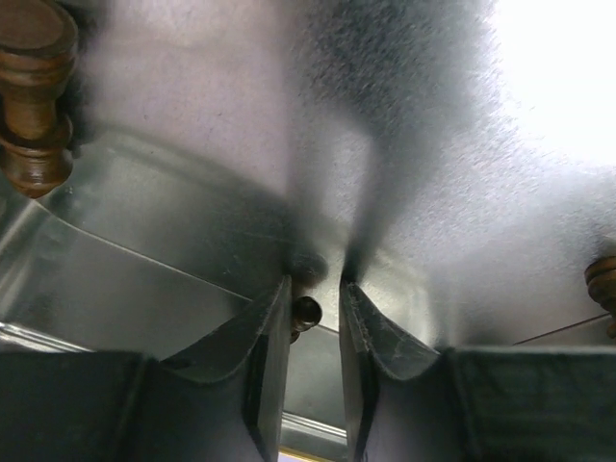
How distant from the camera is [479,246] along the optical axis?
0.120 meters

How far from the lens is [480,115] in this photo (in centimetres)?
8.8

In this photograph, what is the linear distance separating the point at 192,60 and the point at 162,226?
62 millimetres

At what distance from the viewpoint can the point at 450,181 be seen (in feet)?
0.340

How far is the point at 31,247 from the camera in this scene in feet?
0.403

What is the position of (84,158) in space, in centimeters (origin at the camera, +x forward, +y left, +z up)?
(11.8, 6.3, 2.0)

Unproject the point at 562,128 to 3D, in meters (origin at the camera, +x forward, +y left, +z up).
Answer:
(0.086, -0.054, 0.022)

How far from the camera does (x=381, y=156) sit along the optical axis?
101mm

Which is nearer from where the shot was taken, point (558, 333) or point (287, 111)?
point (287, 111)

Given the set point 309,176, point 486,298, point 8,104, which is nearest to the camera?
point 8,104

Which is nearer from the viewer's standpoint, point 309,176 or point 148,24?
point 148,24

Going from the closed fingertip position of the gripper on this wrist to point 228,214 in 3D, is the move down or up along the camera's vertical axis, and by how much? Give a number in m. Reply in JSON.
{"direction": "up", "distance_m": 0.024}

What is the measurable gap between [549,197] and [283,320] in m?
0.072

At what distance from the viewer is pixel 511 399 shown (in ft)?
0.102

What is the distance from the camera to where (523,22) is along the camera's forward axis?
7.2 centimetres

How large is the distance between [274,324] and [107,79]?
0.069m

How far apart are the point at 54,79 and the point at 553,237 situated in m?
0.125

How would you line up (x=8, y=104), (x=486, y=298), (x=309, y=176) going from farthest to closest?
(x=486, y=298) → (x=309, y=176) → (x=8, y=104)

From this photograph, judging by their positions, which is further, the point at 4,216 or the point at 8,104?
the point at 4,216

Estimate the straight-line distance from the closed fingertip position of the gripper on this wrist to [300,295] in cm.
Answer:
0.6

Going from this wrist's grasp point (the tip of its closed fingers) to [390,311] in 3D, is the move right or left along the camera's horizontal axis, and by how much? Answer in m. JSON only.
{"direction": "right", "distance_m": 0.029}

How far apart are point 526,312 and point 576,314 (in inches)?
0.59

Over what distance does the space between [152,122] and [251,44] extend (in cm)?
3.5

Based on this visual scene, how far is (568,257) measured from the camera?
0.383 feet

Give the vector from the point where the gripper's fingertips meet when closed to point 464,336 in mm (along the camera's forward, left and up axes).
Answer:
(11, -60, -22)

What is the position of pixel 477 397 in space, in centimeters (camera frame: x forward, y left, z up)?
(3.1, -1.3, -1.3)

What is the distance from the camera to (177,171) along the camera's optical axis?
11.6cm
